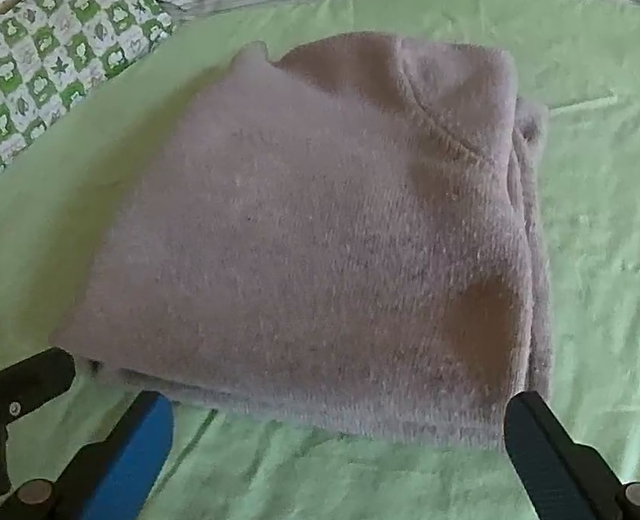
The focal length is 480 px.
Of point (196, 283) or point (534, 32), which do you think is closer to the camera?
point (196, 283)

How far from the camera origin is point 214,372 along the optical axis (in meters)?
0.186

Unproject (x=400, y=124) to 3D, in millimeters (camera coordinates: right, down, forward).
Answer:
(43, -73, 242)

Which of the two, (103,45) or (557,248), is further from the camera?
(103,45)

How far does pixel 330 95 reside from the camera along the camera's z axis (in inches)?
10.72

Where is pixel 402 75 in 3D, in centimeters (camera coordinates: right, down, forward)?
(5.0, -11.4, 27.1)

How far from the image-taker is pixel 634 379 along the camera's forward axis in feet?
0.561

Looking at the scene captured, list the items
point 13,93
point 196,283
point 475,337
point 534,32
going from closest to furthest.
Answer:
point 475,337
point 196,283
point 534,32
point 13,93

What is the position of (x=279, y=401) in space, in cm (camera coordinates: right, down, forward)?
(-1.6, 5.4, 17.3)

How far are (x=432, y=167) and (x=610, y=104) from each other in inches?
7.67

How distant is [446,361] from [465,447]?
0.048 metres

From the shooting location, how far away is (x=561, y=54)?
34.6 cm

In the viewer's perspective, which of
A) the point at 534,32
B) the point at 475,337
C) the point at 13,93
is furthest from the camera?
the point at 13,93

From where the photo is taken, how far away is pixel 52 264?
12.36 inches

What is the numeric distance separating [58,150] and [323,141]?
1.157ft

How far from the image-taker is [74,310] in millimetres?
231

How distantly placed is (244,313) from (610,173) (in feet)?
0.750

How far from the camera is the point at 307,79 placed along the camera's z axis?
29.2 cm

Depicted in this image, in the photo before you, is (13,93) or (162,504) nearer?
(162,504)

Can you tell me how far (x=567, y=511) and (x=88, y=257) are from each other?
0.321 metres

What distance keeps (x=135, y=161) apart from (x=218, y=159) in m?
0.170

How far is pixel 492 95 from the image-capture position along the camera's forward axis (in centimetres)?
24.3

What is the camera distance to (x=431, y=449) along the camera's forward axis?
7.02 inches
